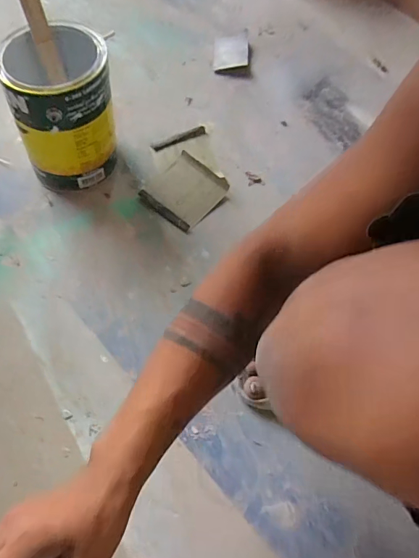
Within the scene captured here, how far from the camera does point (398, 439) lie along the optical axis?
6.82 inches

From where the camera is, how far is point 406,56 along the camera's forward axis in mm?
963

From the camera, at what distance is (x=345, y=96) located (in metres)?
0.890

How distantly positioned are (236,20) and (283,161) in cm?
45.9

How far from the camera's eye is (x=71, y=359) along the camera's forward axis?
58.4 cm

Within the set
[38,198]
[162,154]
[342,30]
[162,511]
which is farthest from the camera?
[342,30]

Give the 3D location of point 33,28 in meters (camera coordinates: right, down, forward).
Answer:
(-0.261, -0.367, 0.589)

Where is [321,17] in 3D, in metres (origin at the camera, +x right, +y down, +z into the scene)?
(0.245, -0.598, 1.027)

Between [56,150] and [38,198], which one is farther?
[38,198]

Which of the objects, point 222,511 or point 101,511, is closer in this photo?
point 101,511

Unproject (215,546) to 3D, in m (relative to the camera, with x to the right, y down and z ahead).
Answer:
(0.004, 0.334, 0.510)

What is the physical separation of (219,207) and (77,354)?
1.135 ft

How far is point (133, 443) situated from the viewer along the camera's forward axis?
0.340 meters

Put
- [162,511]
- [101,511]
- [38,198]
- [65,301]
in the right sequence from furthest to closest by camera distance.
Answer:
1. [38,198]
2. [65,301]
3. [162,511]
4. [101,511]

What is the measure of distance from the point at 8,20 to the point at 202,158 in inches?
22.18

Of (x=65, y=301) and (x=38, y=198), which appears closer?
(x=65, y=301)

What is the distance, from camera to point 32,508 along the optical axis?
30.7 cm

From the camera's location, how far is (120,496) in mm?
319

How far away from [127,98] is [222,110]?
192mm

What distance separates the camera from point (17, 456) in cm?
51.7

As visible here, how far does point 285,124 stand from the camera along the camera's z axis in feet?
2.793

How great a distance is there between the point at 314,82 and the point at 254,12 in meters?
0.283

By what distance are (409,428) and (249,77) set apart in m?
0.867
